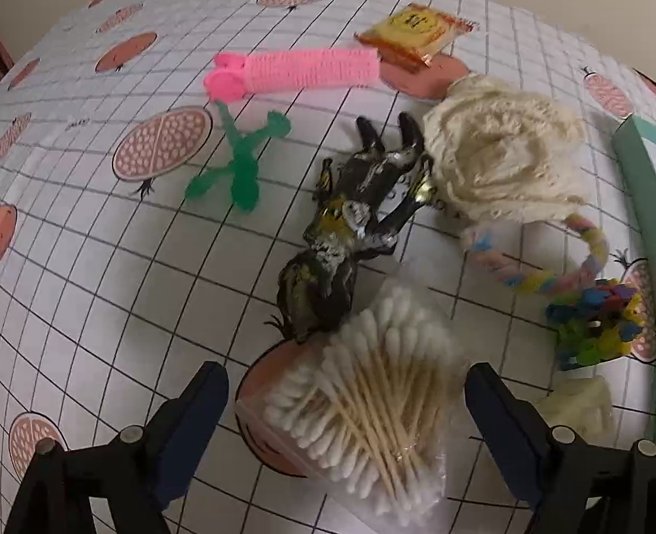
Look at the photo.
Of the spot at pixel (213, 326) and the spot at pixel (180, 197), which one is farther from the camera? Looks like the spot at pixel (180, 197).
Which is farther from the spot the photo was taken from, the spot at pixel (320, 389) or the spot at pixel (598, 89)? The farther one is the spot at pixel (598, 89).
Estimate the distance between the camera and the spot at pixel (505, 116). Use cm. No need to be exact. Estimated at 13 centimetres.
What distance separates the spot at pixel (84, 424) from the camera, in cm? No need to be exact. 13 centimetres, roughly.
I want to know how far the spot at pixel (419, 405) is from the camera. Use cm. No need to be exact. Estimated at 11 centimetres.
